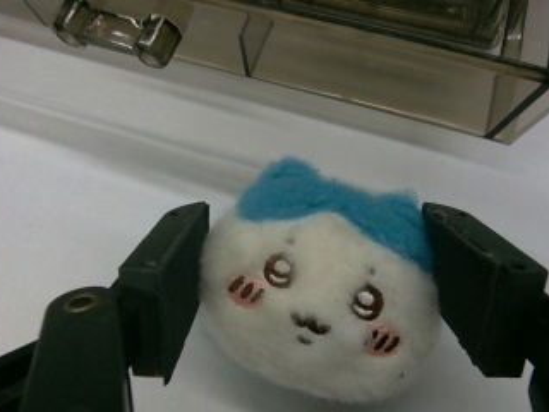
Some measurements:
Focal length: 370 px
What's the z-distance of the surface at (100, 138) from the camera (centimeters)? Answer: 14.8 cm
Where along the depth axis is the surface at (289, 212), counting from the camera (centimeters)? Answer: 7.8 cm
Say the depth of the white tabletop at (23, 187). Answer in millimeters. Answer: 141 mm
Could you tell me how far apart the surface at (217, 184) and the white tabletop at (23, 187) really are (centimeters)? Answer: 7.4 cm
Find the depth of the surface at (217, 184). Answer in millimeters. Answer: 139 mm
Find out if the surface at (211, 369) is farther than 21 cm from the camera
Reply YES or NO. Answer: NO
